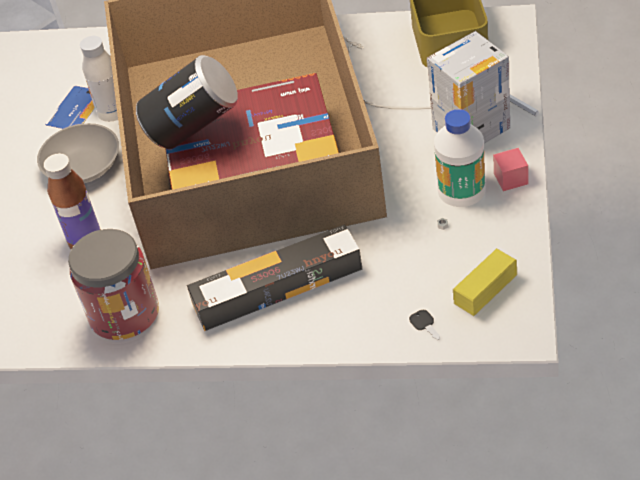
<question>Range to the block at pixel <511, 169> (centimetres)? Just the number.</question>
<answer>159</answer>
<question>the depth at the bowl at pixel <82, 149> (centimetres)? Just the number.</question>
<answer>176</answer>
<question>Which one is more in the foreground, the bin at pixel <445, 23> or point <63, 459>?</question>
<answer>bin at pixel <445, 23></answer>
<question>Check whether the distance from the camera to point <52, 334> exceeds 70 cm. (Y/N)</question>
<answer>Y.</answer>
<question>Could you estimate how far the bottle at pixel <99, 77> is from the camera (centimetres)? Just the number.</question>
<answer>174</answer>
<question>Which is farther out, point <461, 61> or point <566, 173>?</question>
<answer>point <566, 173></answer>
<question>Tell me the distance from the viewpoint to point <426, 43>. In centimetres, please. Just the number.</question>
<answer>176</answer>
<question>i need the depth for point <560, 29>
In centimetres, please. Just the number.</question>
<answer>275</answer>
